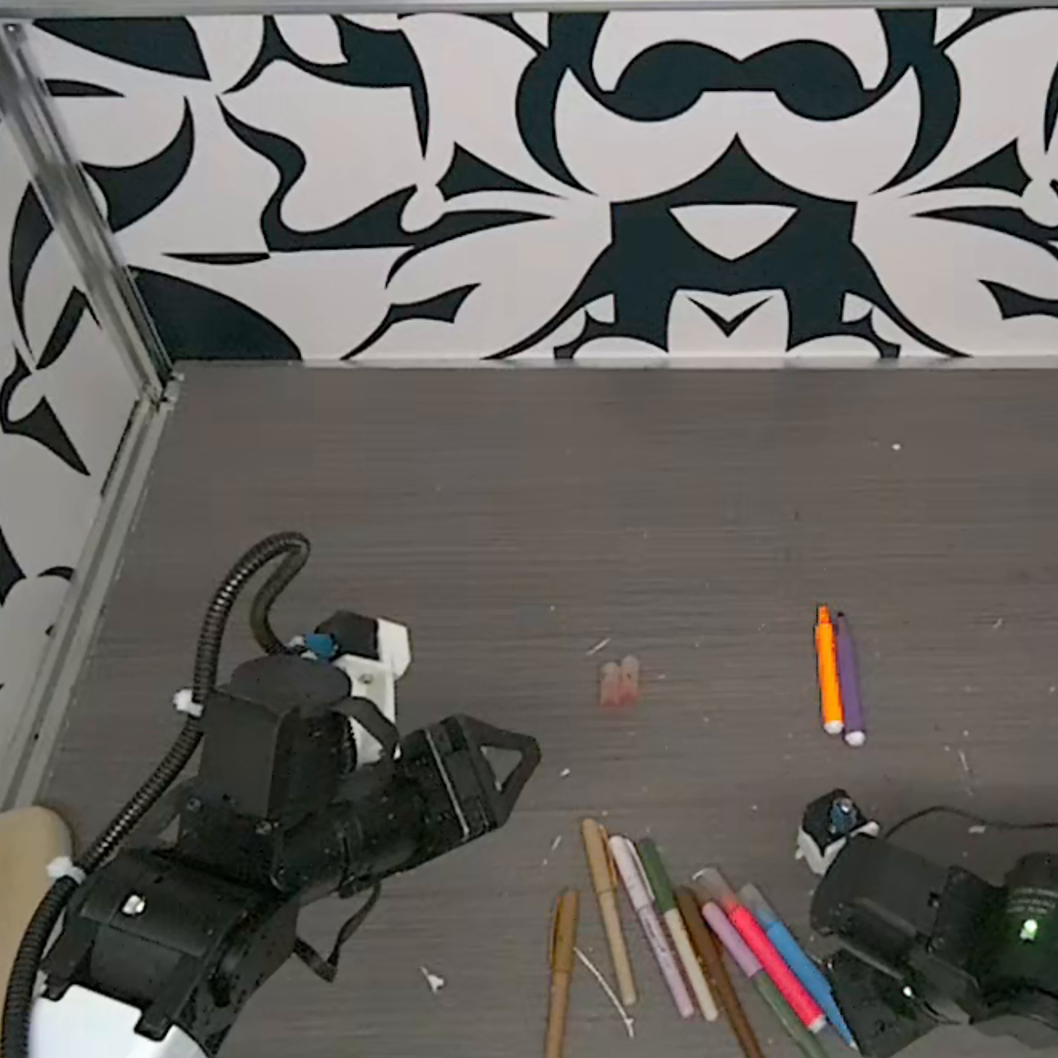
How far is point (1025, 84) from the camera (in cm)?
104.9
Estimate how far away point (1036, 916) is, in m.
0.587
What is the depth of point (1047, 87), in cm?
105.0
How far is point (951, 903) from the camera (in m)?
0.630
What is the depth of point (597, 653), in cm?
101.8
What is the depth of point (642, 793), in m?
0.946
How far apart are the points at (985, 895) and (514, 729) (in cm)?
46.1
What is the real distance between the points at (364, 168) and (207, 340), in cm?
28.2
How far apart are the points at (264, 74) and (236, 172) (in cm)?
11.1
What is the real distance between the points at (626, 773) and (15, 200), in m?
0.719
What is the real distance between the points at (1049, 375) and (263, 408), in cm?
80.6
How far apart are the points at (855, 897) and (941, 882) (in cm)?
4.7
